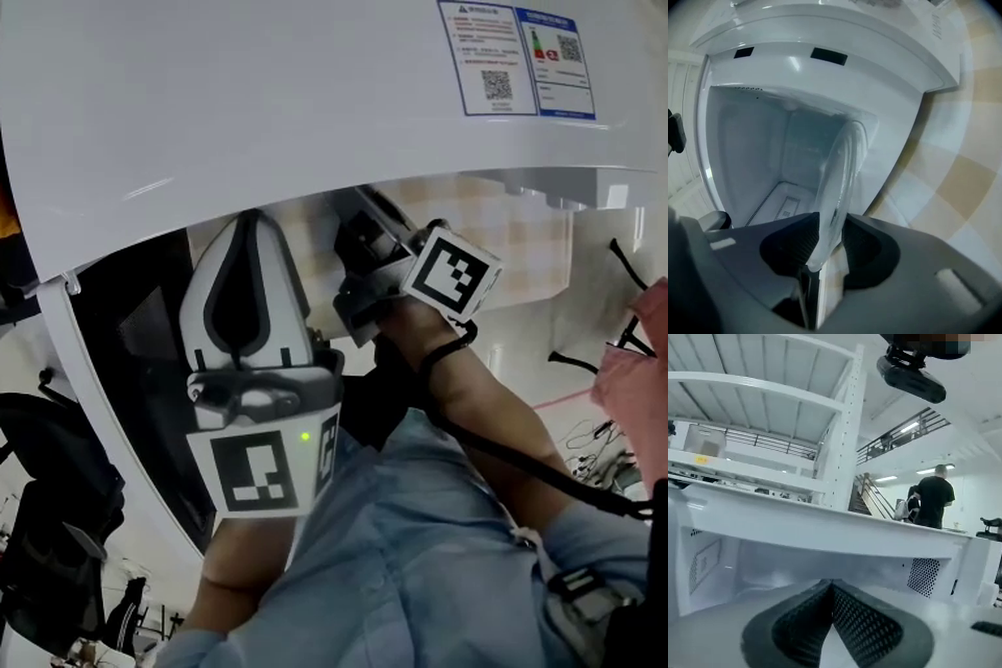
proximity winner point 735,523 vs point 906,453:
Point 735,523
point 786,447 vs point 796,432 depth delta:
182.2 inches
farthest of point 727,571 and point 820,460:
Point 820,460
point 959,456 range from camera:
129.8 inches
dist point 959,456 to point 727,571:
184.2 inches
